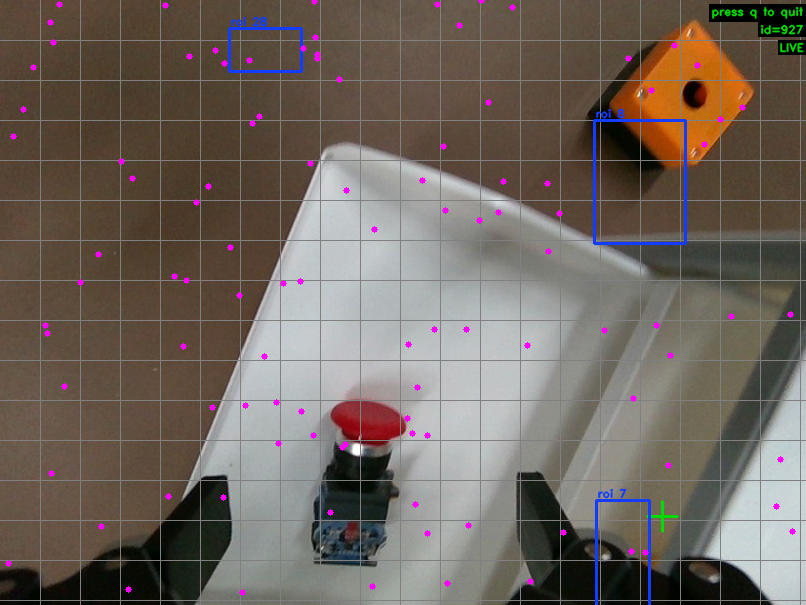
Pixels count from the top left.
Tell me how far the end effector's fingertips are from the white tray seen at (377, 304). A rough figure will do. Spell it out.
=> one hundred nine millimetres
